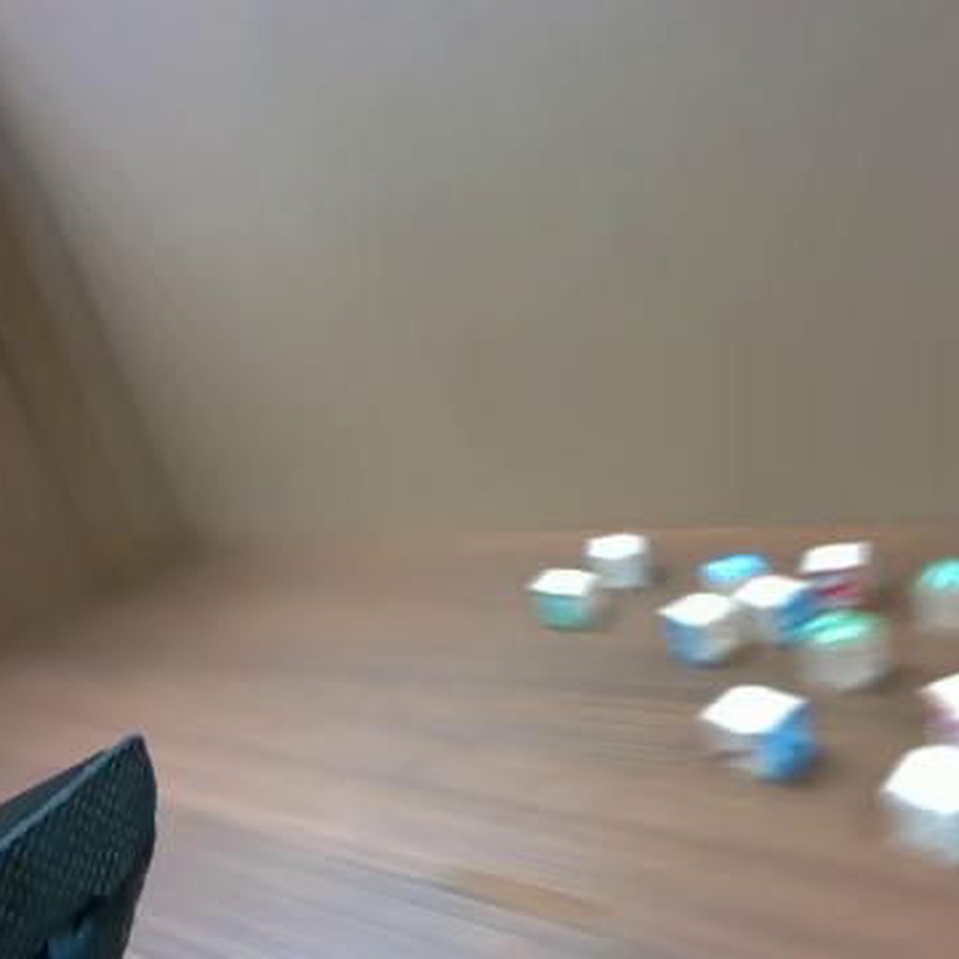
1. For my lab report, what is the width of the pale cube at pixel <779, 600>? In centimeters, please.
4.1 centimeters.
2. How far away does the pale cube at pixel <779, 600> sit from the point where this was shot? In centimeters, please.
50.5 centimeters.
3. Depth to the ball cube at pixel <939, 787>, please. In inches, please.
13.2 inches.
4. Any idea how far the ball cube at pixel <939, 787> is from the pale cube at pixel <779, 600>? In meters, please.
0.177 meters.
